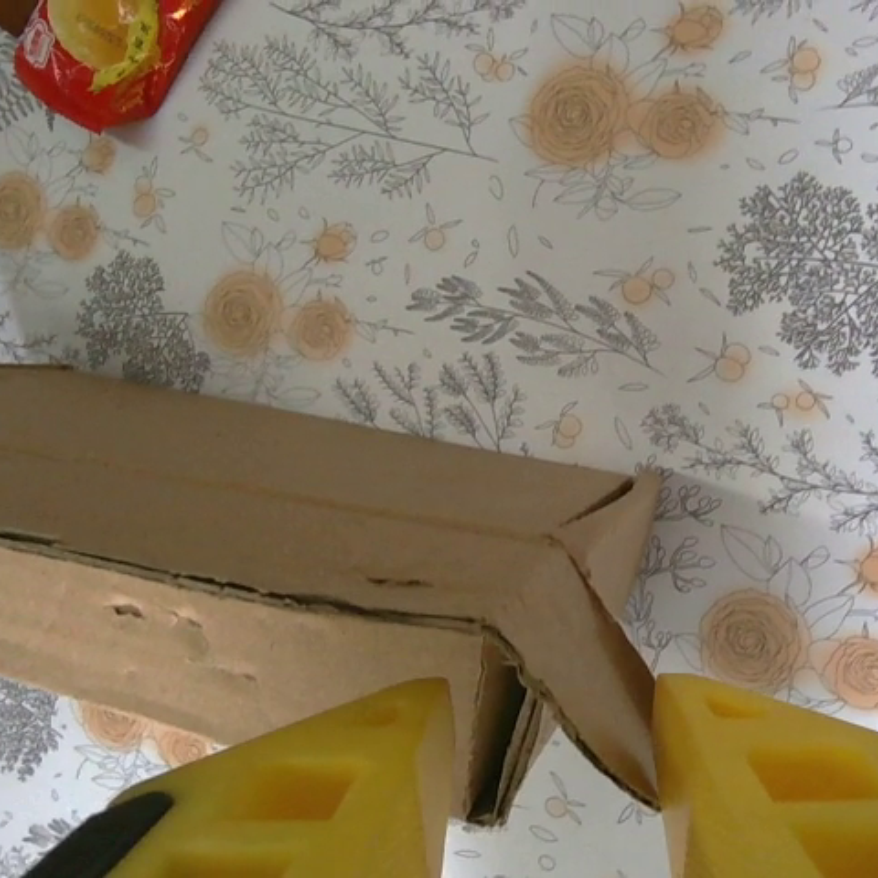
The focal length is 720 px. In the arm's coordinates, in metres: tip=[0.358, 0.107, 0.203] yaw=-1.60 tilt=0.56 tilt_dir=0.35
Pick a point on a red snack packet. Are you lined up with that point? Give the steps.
Red snack packet: at (97, 59)
Going straight down, the gripper lands at: (659, 563)
Offset right in the picture ~ -0.256 m
Offset up in the picture ~ 0.239 m
Picture right, in the arm's axes = (cos(yaw), sin(yaw)) = (cos(-1.60), sin(-1.60)) = (-0.029, -1.000)
Picture up, in the arm's axes = (-sin(yaw), cos(yaw)) = (1.000, -0.029)
Move = offset right * picture right + offset up * picture up = -0.256 * (-0.029, -1.000) + 0.239 * (1.000, -0.029) = (0.246, 0.249) m
New position = tip + move = (0.358, 0.107) + (0.246, 0.249) = (0.604, 0.356) m
Length of the move = sqrt(0.246**2 + 0.249**2) = 0.350 m
Lined up (within 0.02 m)? 0.350 >= 0.02, so no
